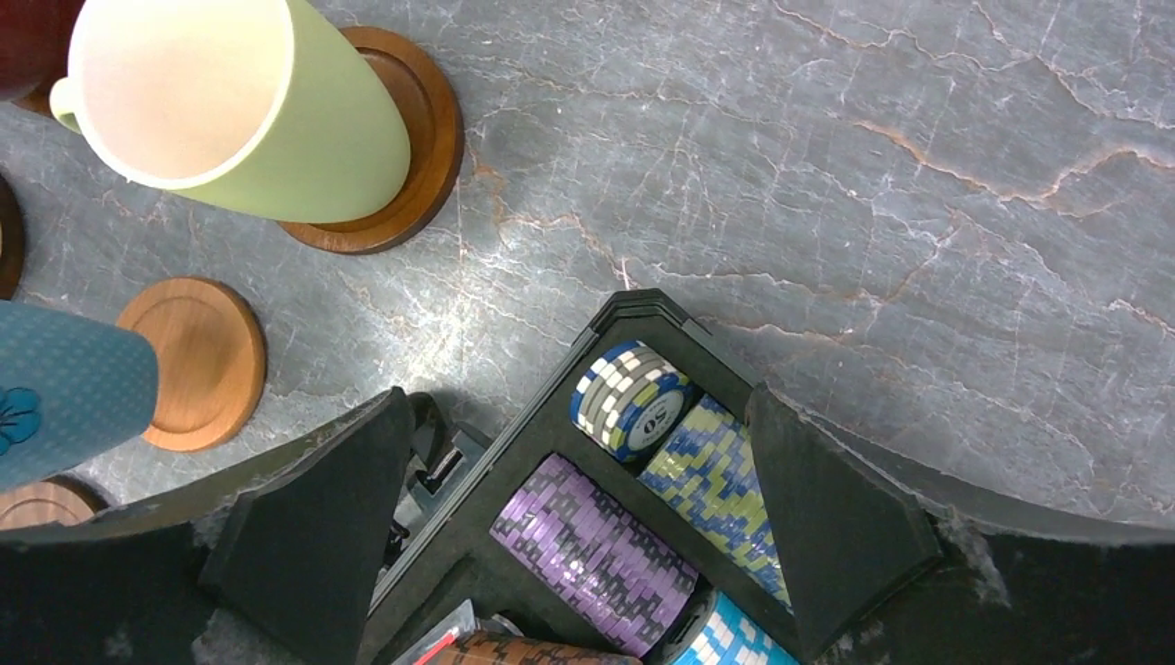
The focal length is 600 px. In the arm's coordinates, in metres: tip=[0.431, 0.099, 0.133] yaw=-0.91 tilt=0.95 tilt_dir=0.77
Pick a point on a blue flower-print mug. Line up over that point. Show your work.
Blue flower-print mug: pixel (79, 366)
Going straight down, the gripper lands at: (605, 391)
Offset right in the image ~ -0.192 m
Offset up in the image ~ 0.009 m
Image right, in the arm's axes = (cos(yaw), sin(yaw)) = (cos(-0.91), sin(-0.91)) = (0.614, -0.790)
Image up, in the arm's axes = (-sin(yaw), cos(yaw)) = (0.790, 0.614)
Move = offset right * image right + offset up * image up = -0.192 * (0.614, -0.790) + 0.009 * (0.790, 0.614) = (-0.111, 0.157) m
New position = tip + move = (0.431, 0.099) + (-0.111, 0.157) = (0.320, 0.256) m
Length of the move = sqrt((-0.111)**2 + 0.157**2) = 0.192 m
Lined up to begin with (within 0.02 m)? 0.192 >= 0.02, so no
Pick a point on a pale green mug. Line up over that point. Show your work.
Pale green mug: pixel (222, 97)
Going straight down, the gripper lands at: (605, 391)
Offset right in the image ~ -0.153 m
Offset up in the image ~ 0.115 m
Image right, in the arm's axes = (cos(yaw), sin(yaw)) = (cos(-0.91), sin(-0.91)) = (0.614, -0.790)
Image up, in the arm's axes = (-sin(yaw), cos(yaw)) = (0.790, 0.614)
Move = offset right * image right + offset up * image up = -0.153 * (0.614, -0.790) + 0.115 * (0.790, 0.614) = (-0.003, 0.191) m
New position = tip + move = (0.431, 0.099) + (-0.003, 0.191) = (0.428, 0.290) m
Length of the move = sqrt((-0.003)**2 + 0.191**2) = 0.191 m
Lined up to begin with (within 0.02 m)? 0.191 >= 0.02, so no
